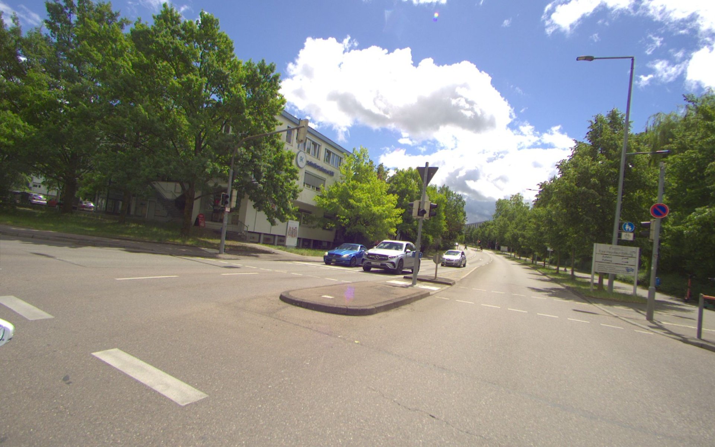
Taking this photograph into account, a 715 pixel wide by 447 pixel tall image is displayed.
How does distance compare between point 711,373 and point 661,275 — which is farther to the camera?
point 661,275

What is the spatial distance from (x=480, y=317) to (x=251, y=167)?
45.4 ft

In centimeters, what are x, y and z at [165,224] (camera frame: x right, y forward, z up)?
(-1449, 2745, 69)

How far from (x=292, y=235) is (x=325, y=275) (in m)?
14.3

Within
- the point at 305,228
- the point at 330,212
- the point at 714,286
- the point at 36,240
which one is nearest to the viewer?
the point at 36,240

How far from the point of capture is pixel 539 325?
26.8 feet

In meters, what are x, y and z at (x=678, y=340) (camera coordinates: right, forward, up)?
(7.15, 8.23, -2.30)

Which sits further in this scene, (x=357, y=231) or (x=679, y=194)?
(x=357, y=231)

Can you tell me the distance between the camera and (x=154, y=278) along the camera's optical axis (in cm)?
845

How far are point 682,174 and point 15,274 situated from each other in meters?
27.4

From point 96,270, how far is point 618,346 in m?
11.3

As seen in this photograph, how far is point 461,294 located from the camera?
39.6 ft

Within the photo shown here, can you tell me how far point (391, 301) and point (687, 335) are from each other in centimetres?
720

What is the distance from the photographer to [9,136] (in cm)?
1821

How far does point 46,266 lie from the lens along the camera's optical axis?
8.34m

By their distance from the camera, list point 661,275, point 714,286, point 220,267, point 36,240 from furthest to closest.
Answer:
point 661,275, point 714,286, point 36,240, point 220,267

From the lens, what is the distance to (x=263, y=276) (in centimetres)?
1114

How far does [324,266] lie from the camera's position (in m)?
18.2

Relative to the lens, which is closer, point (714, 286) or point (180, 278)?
point (180, 278)

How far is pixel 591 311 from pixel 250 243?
71.8ft

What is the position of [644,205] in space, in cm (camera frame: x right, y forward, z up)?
(1356, 1748, 128)

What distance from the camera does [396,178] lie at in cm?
5179

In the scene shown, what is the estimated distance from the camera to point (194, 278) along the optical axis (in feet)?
29.8
